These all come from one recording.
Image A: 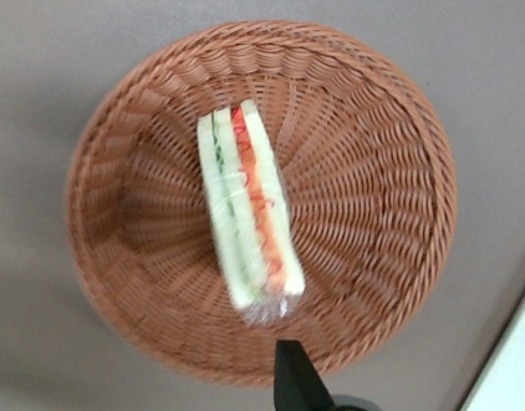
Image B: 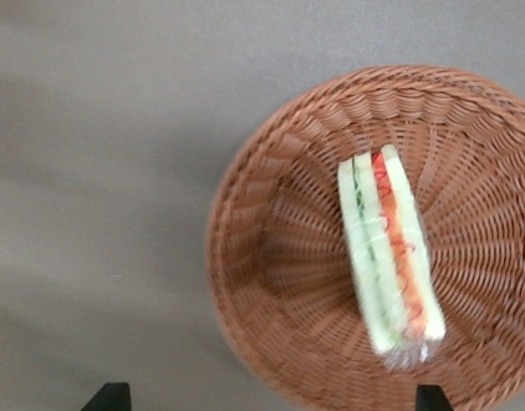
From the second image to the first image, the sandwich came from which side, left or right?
right
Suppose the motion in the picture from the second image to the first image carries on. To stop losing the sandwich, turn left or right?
left
